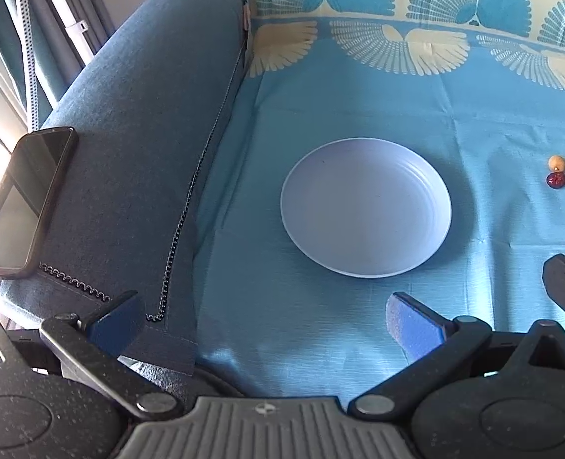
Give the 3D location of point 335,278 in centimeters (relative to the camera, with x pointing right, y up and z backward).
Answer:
(5.6, -5.2, -38.8)

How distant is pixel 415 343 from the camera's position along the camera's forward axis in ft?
0.372

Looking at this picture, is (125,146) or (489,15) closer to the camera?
(125,146)

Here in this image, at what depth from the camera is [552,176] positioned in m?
0.404

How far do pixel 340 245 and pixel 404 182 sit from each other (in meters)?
0.118

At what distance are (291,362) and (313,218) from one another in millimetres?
163

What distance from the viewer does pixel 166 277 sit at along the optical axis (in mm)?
356

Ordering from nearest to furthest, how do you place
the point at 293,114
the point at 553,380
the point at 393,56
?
the point at 553,380 < the point at 293,114 < the point at 393,56

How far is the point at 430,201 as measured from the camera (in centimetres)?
41.2

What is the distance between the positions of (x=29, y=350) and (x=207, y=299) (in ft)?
0.977

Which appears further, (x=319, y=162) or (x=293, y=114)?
(x=293, y=114)

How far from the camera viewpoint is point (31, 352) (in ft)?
0.269

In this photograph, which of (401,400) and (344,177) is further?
(344,177)

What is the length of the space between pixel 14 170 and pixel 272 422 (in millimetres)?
360

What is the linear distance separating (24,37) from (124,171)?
0.497 m

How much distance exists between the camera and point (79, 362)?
7.1 centimetres

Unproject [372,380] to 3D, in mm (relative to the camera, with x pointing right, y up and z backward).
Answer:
(87, -147, -331)

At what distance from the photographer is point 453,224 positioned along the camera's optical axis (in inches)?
15.98

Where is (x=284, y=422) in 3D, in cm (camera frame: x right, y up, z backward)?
(0.1, -3.3, -5.8)

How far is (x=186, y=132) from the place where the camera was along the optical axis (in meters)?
0.424

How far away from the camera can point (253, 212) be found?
43.5cm

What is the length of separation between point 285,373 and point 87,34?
87.2 cm

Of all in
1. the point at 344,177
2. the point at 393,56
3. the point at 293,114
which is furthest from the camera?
the point at 393,56
